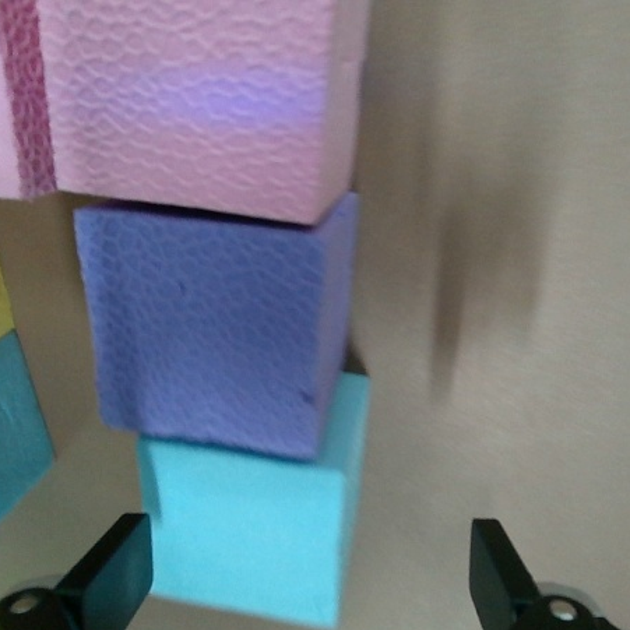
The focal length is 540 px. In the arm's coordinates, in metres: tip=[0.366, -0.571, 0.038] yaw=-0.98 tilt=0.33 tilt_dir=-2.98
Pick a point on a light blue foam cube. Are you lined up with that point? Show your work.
Light blue foam cube: at (252, 524)
Going straight down, the gripper lands at: (312, 545)
Error right in the picture ~ -0.016 m
Error up in the picture ~ 0.012 m
Picture right, in the arm's axes = (cos(yaw), sin(yaw)) = (cos(-0.98), sin(-0.98)) = (0.557, -0.830)
Picture up, in the arm's axes = (-sin(yaw), cos(yaw)) = (0.830, 0.557)
Move = error right * picture right + error up * picture up = -0.016 * (0.557, -0.830) + 0.012 * (0.830, 0.557) = (0.001, 0.020) m
New position = tip + move = (0.366, -0.571) + (0.001, 0.020) = (0.367, -0.551) m
Length of the move = sqrt(0.001**2 + 0.020**2) = 0.02002 m
Lined up (within 0.02 m)? 0.02002 >= 0.02, so no
